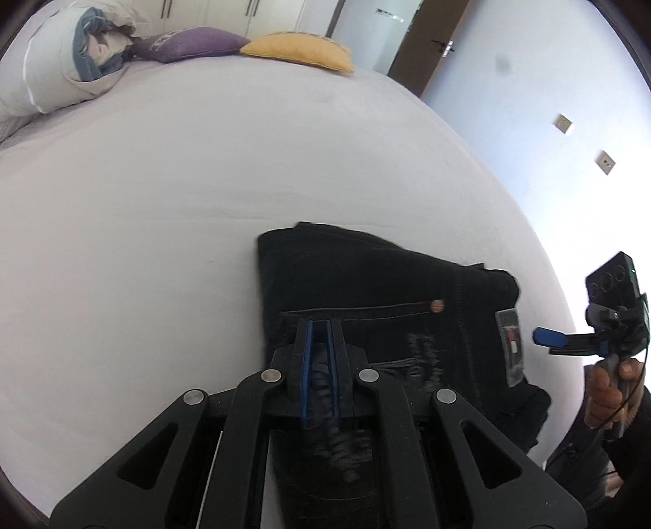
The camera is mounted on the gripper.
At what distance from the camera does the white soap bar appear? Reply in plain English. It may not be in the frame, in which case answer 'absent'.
absent
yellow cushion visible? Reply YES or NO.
YES.
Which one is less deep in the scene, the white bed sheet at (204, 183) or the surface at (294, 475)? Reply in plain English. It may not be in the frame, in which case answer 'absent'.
It's the surface at (294, 475).
